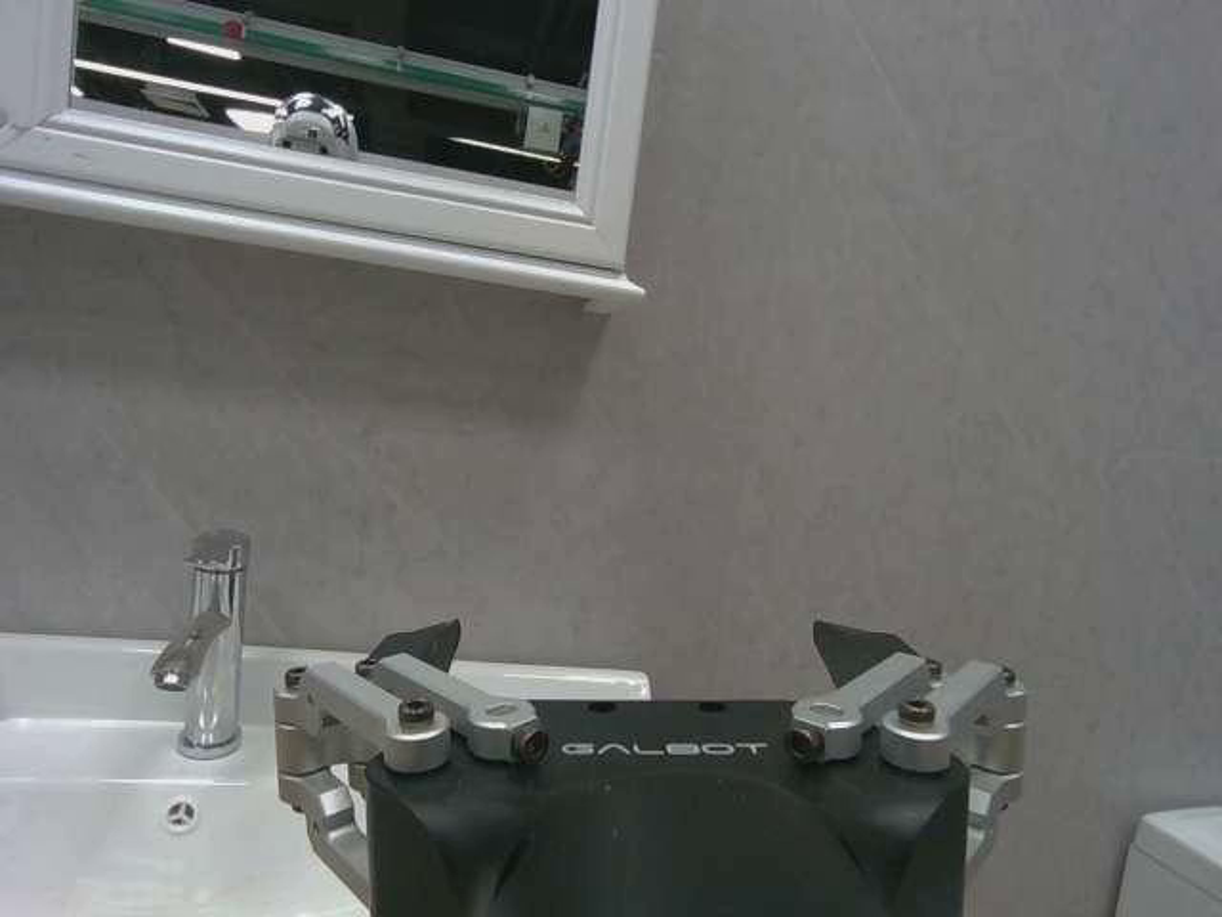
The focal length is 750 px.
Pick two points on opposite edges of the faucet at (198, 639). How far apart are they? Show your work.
Physical span ~ 19.7 cm
Edges: (193, 757), (204, 534)
Apparent span = sqrt((204 - 193)**2 + (757 - 534)**2) = 223 px
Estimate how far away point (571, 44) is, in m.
0.64
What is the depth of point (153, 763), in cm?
62.4
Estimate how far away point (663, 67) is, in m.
0.74
